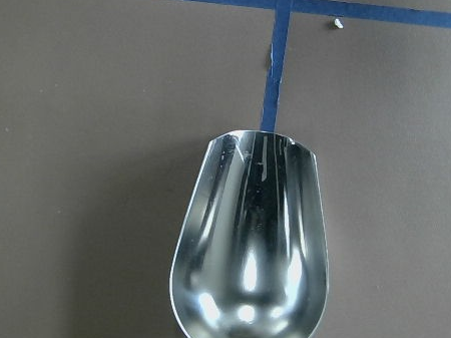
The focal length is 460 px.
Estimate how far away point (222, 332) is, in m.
0.292
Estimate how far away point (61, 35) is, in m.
0.329
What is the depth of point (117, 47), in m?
0.327
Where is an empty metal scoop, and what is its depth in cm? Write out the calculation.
Location: (251, 253)
Opposite edges: (170, 271), (327, 271)
Size in pixels = 327 - 170 = 157 px
Real size ≈ 9.8 cm
Depth = focal length × real size / size in pixels = 460 × 9.8 / 157 = 28.7 cm
